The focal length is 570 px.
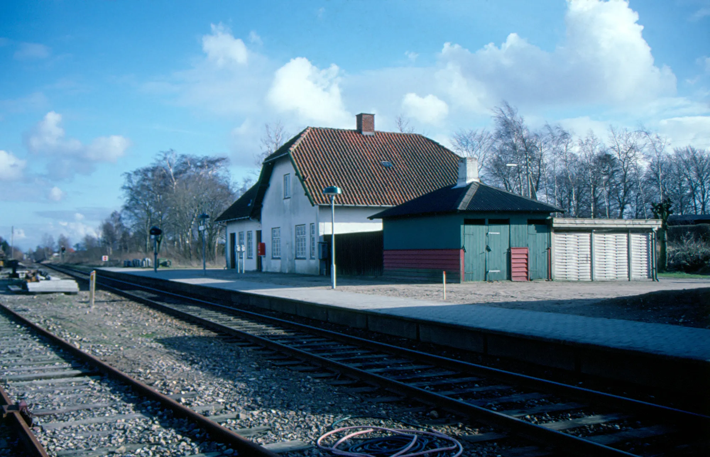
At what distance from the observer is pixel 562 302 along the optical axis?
1369cm

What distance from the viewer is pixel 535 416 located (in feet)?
18.9

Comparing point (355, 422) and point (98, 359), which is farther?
point (98, 359)

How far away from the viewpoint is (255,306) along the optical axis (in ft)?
56.7

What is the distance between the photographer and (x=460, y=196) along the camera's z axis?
20.9 meters

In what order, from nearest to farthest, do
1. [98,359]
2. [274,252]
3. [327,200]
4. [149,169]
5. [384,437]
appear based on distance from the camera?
[384,437]
[98,359]
[327,200]
[274,252]
[149,169]

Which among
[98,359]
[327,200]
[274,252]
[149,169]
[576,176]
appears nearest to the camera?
[98,359]

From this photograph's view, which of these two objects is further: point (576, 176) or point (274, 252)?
point (576, 176)

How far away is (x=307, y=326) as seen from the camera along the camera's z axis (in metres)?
11.7

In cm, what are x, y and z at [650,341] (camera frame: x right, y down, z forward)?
(403, 154, 771)

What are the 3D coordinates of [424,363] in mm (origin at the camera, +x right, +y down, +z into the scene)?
(1022, 1985, 8344)

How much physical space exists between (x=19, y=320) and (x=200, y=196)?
41.6 m

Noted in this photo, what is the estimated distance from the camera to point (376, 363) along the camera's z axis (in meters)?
8.30

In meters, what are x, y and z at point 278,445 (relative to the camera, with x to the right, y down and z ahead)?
(-0.65, 1.85, 4.82)

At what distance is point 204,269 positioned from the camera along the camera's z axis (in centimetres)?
2981

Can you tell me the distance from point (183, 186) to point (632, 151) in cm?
4253

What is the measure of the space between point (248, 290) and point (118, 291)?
24.2 feet

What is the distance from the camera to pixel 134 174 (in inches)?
2457

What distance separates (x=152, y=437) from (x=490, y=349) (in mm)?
5689

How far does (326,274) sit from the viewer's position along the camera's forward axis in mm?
26500

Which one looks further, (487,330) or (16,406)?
(487,330)

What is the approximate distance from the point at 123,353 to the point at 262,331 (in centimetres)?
304

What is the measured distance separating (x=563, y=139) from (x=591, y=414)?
4709cm
